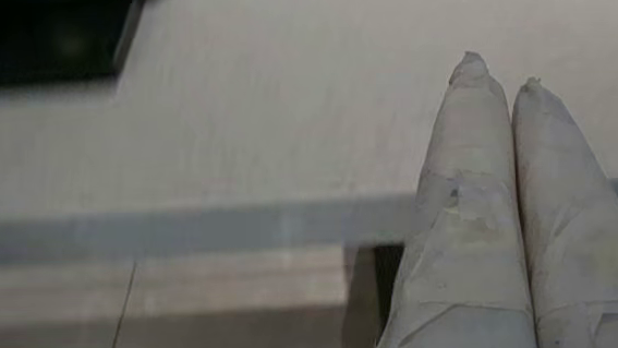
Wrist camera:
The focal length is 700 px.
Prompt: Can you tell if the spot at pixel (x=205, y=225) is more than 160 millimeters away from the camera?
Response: Yes.

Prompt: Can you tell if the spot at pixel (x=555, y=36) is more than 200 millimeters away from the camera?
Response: Yes.

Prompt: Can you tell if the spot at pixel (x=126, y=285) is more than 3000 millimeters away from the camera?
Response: No.

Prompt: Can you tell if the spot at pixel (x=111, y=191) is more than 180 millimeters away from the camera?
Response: Yes.

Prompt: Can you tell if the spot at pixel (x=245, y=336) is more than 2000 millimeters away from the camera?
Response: No.

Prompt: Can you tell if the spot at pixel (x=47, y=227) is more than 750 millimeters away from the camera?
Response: No.

